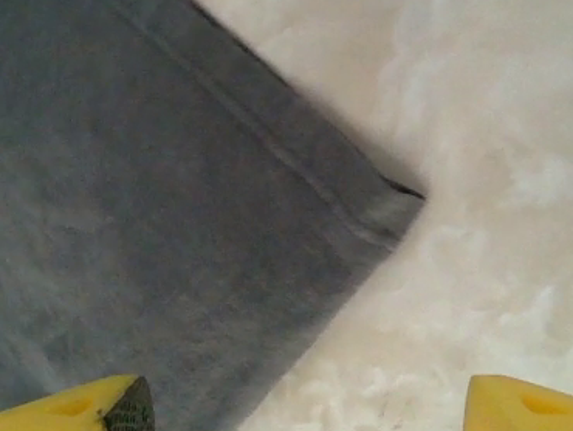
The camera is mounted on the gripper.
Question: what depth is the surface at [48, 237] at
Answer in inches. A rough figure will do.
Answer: 12 inches

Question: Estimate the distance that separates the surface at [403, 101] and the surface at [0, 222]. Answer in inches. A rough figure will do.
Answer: 9 inches

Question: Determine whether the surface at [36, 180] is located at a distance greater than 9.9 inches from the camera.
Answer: Yes

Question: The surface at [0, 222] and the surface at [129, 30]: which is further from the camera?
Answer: The surface at [0, 222]

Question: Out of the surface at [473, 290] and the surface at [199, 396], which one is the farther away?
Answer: The surface at [199, 396]

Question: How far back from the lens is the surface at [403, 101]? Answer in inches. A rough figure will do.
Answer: 8 inches

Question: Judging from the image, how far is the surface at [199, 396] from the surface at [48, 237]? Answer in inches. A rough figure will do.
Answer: 5 inches

